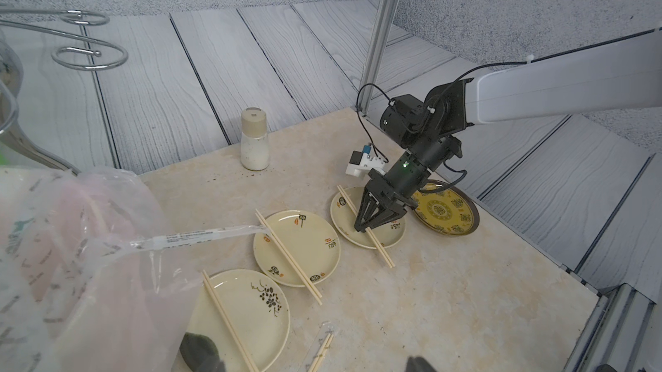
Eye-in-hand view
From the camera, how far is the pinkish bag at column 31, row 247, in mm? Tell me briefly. 172 millimetres from the camera.
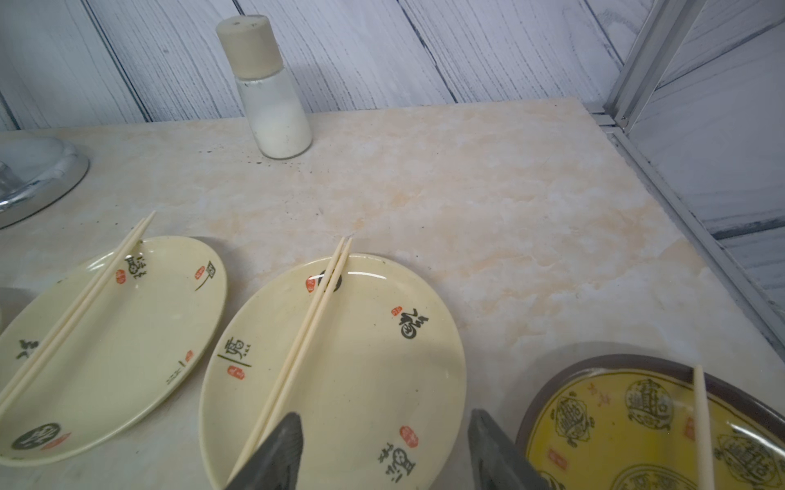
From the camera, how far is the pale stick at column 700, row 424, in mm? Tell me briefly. 128 millimetres from the camera.
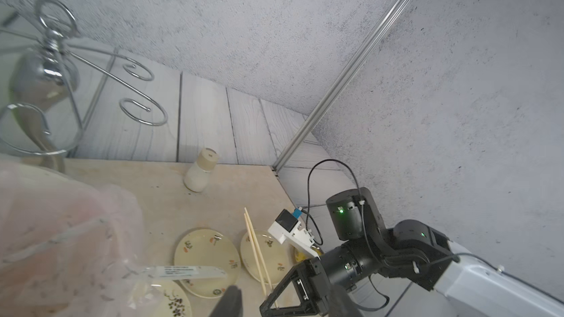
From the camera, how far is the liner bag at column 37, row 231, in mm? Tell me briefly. 196 millimetres from the camera.
